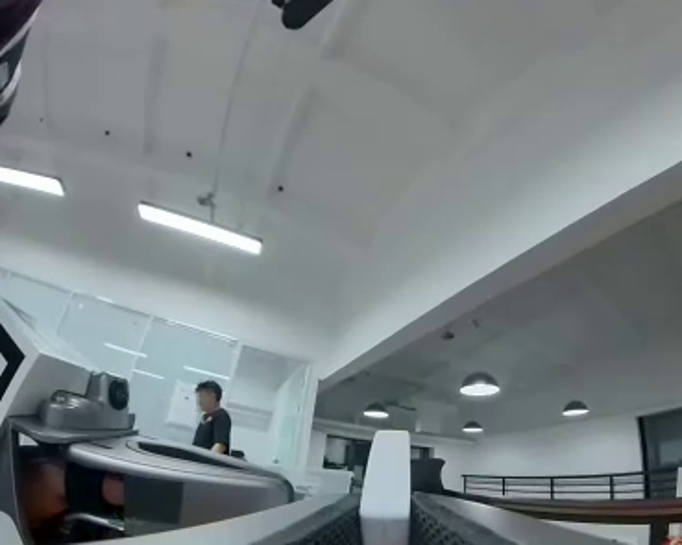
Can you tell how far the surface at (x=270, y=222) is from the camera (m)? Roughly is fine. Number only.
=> 4.0
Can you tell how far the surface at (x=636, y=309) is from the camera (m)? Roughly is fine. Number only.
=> 3.0
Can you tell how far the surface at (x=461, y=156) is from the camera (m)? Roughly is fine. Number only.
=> 2.7
